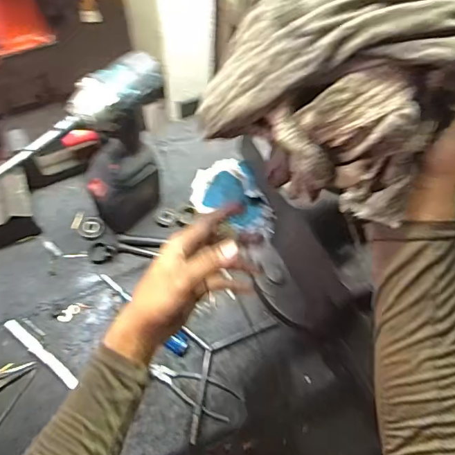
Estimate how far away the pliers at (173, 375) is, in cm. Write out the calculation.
Edge pixels: (151, 365), (243, 402)
Real size across the line of sight ≈ 14.9 cm
Size in the image = √((243 - 151)² + (402 - 365)²) = 99 px
Focal length ≈ 440 px
Depth = focal length × real size / size in the image = 440 × 14.9 / 99 = 66.2 cm
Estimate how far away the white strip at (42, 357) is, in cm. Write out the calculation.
Edge pixels: (6, 321), (76, 385)
Real size across the line of sight ≈ 15.1 cm
Size in the image = √((76 - 6)² + (385 - 321)²) = 95 px
Depth = focal length × real size / size in the image = 440 × 15.1 / 95 = 69.9 cm
